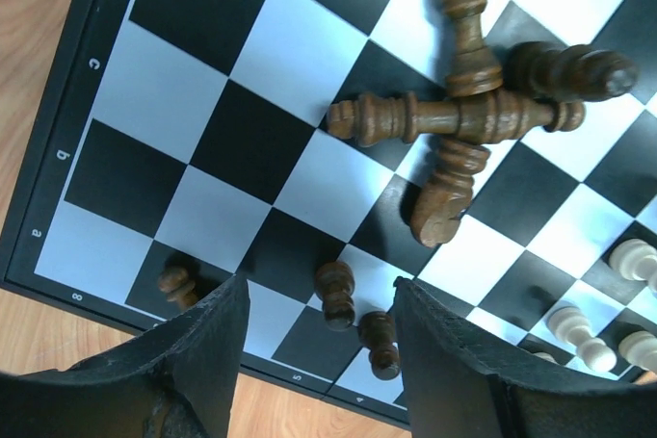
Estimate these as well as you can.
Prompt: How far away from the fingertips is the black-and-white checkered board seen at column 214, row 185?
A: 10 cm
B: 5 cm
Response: B

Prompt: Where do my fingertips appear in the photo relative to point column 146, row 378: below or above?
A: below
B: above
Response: B

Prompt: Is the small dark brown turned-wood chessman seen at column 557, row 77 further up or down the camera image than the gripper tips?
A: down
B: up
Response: B

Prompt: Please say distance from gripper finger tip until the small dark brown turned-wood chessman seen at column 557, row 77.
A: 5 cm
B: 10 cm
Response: B

